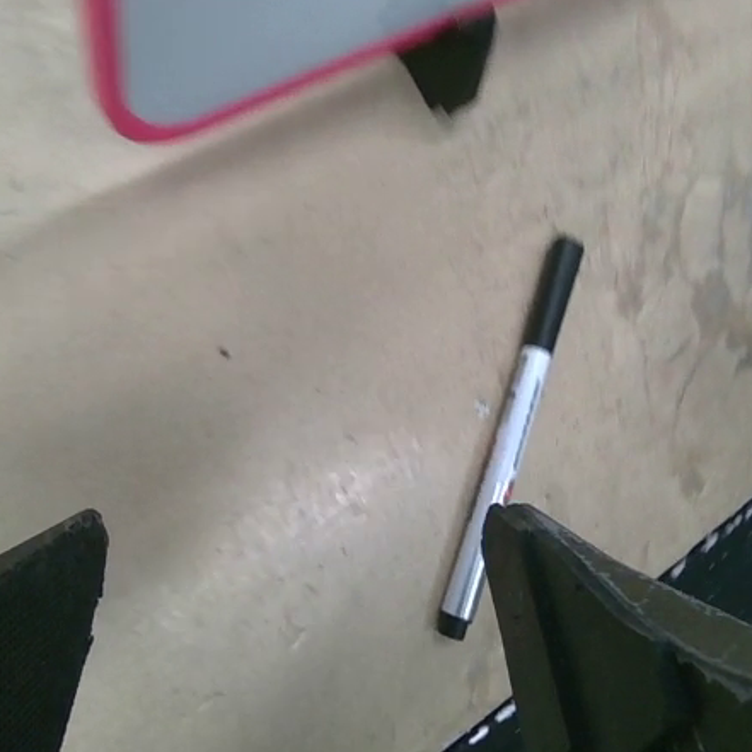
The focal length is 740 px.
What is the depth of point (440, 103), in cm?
23.1
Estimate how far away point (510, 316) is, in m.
0.255
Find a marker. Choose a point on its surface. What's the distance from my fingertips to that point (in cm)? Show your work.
Where the fingertips would meet: at (307, 517), depth ≈ 14.8 cm
Marker: at (563, 254), depth ≈ 25.4 cm
Ahead = object depth - fingertip depth = 25.4 - 14.8 = 10.6 cm
Right of the fingertips ≈ 8.3 cm
Down from the fingertips ≈ -7.4 cm
Straight-line distance = √(ahead² + right² + down²) = √(10.6² + 8.3² + (-7.4)²) = 15.4 cm
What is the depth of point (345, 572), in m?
0.230
